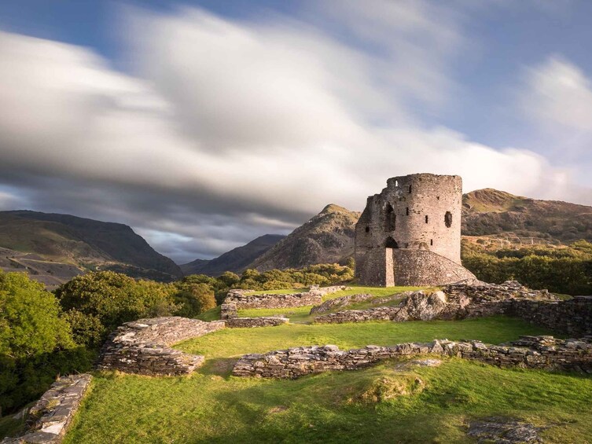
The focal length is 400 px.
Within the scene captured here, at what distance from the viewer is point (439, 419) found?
27.2 ft

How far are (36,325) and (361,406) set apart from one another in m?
24.7

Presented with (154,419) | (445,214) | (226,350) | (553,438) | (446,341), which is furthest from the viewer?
(445,214)

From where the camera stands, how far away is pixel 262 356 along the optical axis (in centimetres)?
1380

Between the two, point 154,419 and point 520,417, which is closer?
point 520,417

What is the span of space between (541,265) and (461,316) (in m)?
30.4

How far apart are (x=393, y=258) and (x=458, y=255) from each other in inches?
303

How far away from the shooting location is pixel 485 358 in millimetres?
12187

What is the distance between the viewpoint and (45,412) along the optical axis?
414 inches

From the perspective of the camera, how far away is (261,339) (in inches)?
739

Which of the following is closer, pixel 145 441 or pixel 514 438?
pixel 514 438

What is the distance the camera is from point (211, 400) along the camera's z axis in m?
11.6

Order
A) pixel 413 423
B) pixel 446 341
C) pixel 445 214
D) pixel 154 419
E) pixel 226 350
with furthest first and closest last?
1. pixel 445 214
2. pixel 226 350
3. pixel 446 341
4. pixel 154 419
5. pixel 413 423

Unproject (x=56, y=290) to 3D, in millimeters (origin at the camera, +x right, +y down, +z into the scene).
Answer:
(-24068, 6887, 39092)

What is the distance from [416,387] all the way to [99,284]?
118 ft

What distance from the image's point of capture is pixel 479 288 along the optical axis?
852 inches

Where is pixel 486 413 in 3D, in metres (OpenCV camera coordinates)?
(4.04, 4.08, 8.61)

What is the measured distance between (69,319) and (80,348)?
3.31 metres

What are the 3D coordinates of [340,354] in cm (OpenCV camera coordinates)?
(148, 438, 1323)

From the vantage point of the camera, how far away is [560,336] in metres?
16.2

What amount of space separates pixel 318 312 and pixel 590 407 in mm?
16908

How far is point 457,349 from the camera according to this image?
12.6 meters
